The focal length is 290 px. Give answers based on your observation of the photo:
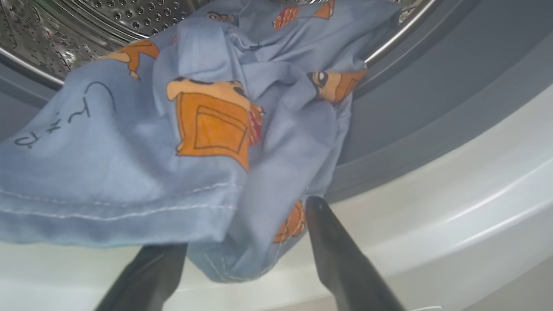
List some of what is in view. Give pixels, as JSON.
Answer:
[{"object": "clothes", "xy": [211, 125]}]

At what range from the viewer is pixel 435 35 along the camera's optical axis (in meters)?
0.16

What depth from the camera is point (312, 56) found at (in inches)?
6.16

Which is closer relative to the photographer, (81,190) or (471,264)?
(81,190)

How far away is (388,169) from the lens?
0.14 m

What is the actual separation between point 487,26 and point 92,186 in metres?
0.18

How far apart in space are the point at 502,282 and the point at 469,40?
137 mm

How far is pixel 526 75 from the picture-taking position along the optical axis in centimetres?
11.9

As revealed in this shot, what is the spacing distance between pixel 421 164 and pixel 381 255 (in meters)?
0.06

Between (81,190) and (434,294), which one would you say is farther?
(434,294)

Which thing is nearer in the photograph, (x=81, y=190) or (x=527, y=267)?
(x=81, y=190)

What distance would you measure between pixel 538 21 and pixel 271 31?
125 mm

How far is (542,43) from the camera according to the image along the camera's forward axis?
113 millimetres

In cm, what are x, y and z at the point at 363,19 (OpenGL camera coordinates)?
(4.9, 7.7, -16.5)

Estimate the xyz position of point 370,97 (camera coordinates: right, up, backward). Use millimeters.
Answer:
(52, 33, -167)

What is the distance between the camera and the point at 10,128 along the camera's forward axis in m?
0.11

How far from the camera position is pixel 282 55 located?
0.507 ft

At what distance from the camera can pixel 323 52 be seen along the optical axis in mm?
158
